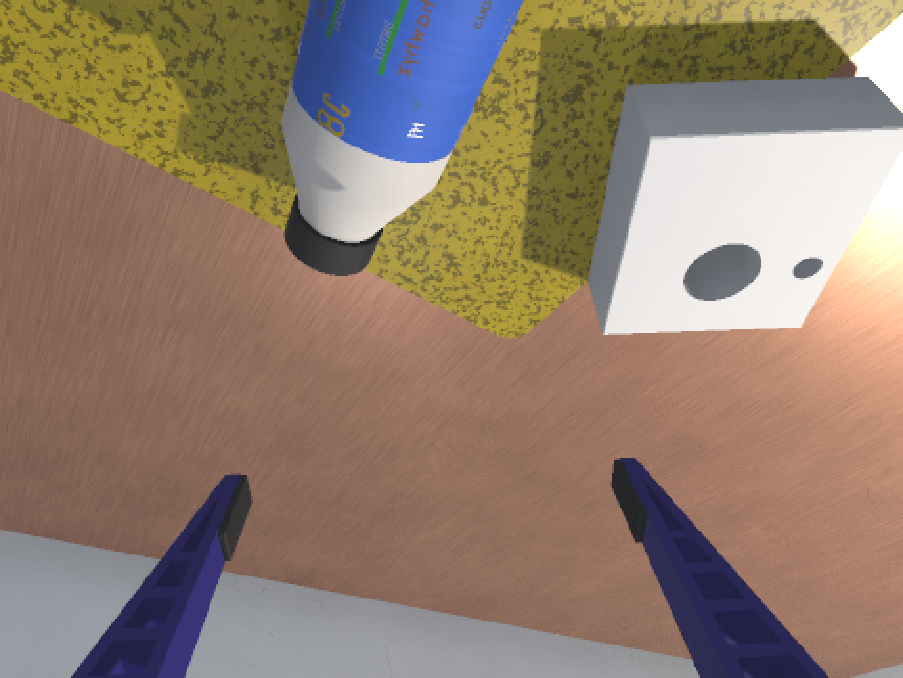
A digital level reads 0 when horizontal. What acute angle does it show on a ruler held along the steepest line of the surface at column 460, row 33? Approx. 21 degrees
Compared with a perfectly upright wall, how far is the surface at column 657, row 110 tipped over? Approx. 0 degrees
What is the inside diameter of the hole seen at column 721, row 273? Approx. 2.6 centimetres
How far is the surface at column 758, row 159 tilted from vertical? Approx. 90 degrees
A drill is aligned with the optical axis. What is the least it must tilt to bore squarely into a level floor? Approx. 48 degrees
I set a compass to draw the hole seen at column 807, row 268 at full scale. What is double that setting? Approx. 1.0 centimetres
